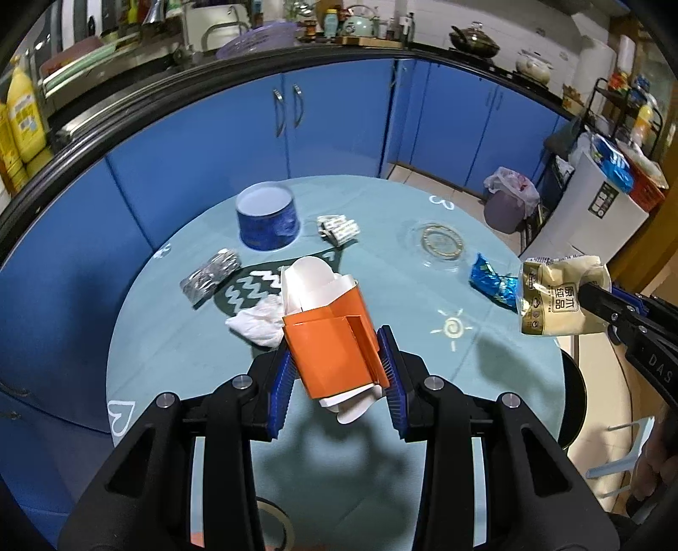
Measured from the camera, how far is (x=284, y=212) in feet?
0.94

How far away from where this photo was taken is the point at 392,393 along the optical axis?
8.2 centimetres

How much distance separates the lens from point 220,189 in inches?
17.02

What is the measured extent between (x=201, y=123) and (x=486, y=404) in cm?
45.9

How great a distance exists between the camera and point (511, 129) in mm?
1019

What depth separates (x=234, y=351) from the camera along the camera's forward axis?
0.23 meters

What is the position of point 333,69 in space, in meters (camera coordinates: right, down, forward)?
(-0.014, -0.528, 0.533)

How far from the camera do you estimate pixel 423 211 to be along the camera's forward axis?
0.37 meters

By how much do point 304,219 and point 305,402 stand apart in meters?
0.23

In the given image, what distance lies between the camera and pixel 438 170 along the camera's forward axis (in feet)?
4.78

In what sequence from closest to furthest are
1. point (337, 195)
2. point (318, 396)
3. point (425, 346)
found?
point (318, 396), point (425, 346), point (337, 195)

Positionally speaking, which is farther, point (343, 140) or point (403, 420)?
point (343, 140)

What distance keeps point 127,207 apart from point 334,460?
39.3 centimetres

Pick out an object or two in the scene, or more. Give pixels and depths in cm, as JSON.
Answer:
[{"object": "orange carton", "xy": [331, 343], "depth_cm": 9.5}]

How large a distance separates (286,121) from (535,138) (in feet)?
4.33

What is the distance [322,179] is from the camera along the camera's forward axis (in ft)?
1.36

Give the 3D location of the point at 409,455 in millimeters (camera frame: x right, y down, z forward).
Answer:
(60, 154, 176)

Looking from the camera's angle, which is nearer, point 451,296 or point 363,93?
point 451,296
